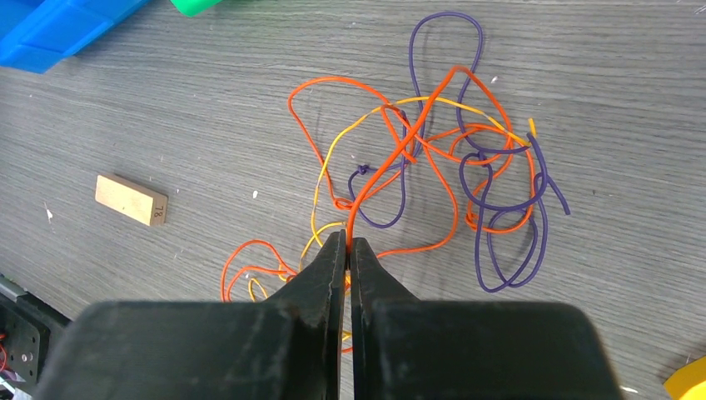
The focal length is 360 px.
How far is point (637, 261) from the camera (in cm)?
17.0
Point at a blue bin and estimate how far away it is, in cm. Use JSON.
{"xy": [50, 28], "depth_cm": 27.5}
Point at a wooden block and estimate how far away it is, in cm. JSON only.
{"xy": [131, 199], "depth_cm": 29.8}
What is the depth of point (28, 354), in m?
0.39
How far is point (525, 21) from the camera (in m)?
0.18
